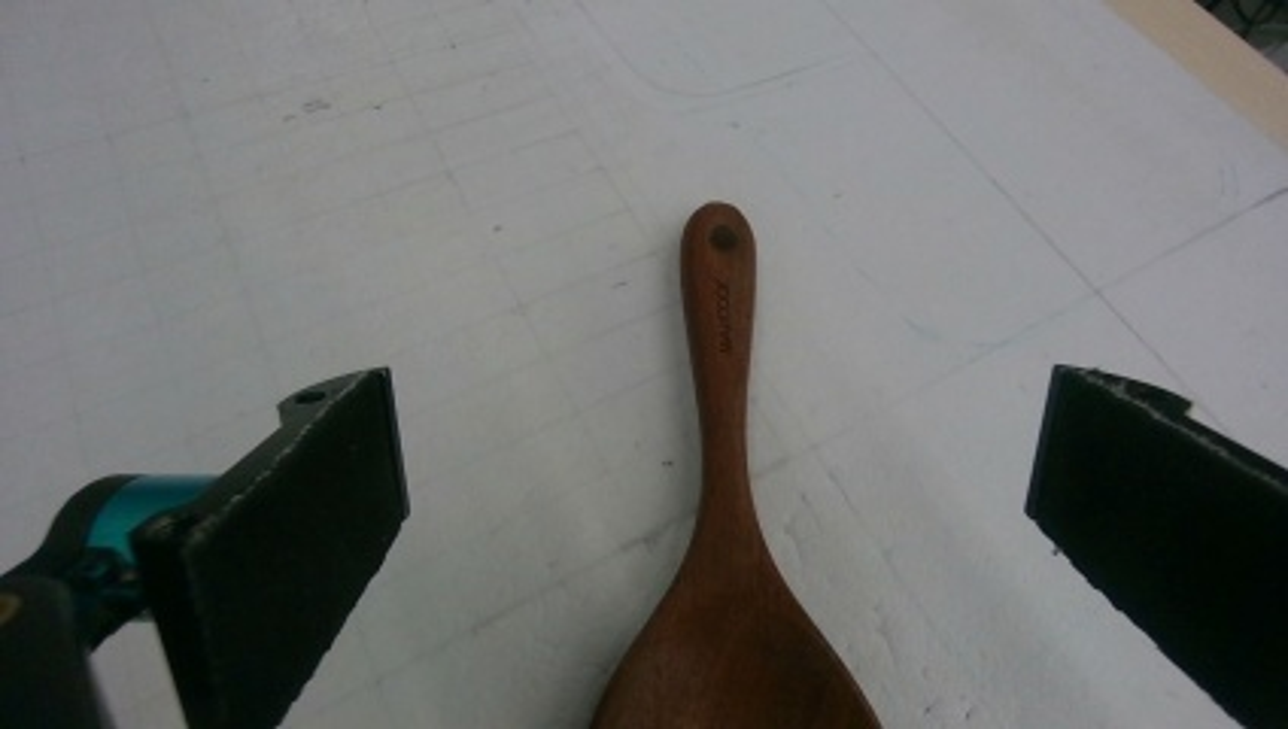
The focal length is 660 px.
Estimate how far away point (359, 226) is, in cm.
20.4
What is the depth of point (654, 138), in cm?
23.2
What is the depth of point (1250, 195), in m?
0.246
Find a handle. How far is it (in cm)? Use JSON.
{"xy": [718, 250], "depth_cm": 20.0}
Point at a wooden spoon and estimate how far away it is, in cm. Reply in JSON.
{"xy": [730, 663], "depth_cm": 15.1}
